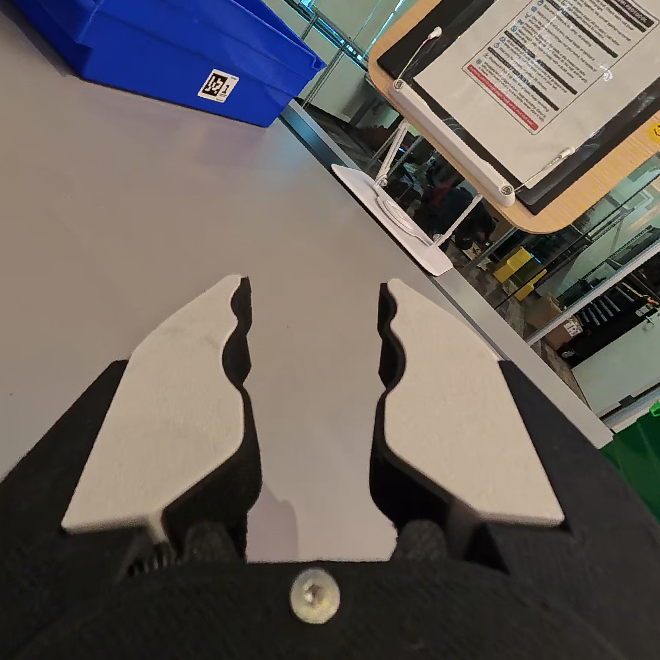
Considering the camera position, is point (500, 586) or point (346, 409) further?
point (346, 409)

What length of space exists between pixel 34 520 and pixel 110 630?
0.024m

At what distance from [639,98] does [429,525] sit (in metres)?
0.610

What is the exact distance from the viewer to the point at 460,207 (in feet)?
13.299

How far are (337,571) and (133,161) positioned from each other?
0.944 feet

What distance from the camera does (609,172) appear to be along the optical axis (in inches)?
19.15

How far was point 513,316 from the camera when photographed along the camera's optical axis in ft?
15.266

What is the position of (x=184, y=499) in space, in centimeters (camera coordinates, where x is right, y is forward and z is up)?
(-2.2, 6.6, -2.6)

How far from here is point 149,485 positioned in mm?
68

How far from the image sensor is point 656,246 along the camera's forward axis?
11.052 feet

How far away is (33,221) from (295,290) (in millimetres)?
160

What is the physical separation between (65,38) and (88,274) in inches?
8.54

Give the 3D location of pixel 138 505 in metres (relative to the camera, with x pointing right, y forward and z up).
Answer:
(-0.029, 0.065, -0.026)

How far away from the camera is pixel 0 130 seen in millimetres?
206

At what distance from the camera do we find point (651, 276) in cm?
481.0

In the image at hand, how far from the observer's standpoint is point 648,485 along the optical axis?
307mm

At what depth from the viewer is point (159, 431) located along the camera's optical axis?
7.7 centimetres

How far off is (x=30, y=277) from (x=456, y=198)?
431.7cm

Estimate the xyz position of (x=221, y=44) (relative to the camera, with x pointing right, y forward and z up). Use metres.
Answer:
(-0.093, 0.343, 0.246)
